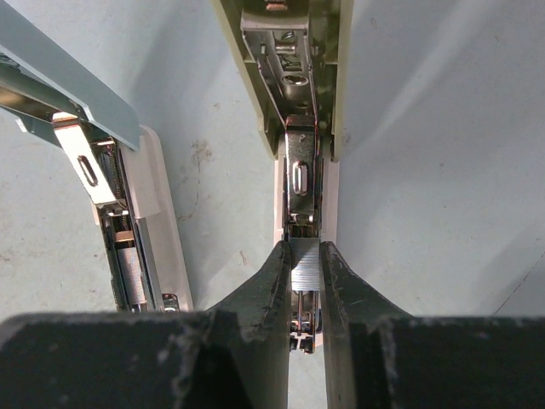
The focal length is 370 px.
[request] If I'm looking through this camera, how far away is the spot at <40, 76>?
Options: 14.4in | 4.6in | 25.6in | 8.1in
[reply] 4.6in
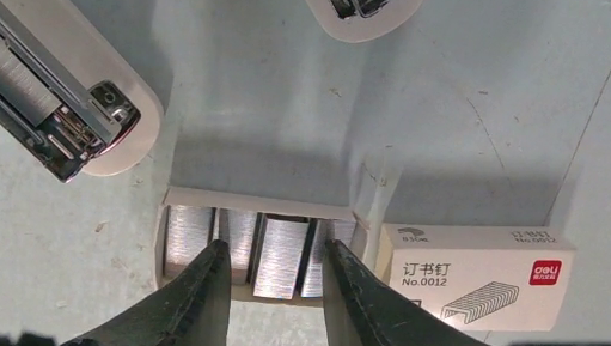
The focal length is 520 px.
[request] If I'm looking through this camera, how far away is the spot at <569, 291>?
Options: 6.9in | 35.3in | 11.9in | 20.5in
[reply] 6.9in
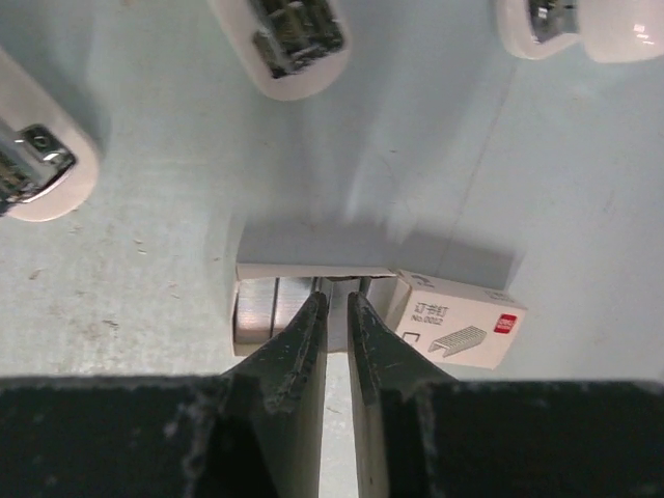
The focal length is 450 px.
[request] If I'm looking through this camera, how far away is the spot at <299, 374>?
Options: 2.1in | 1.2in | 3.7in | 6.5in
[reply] 3.7in
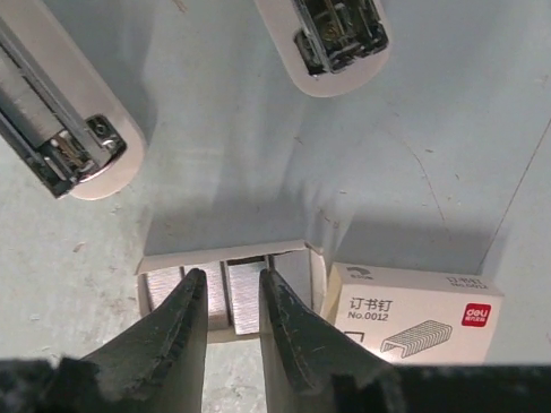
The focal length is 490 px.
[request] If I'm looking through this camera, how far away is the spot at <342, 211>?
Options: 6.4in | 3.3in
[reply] 6.4in
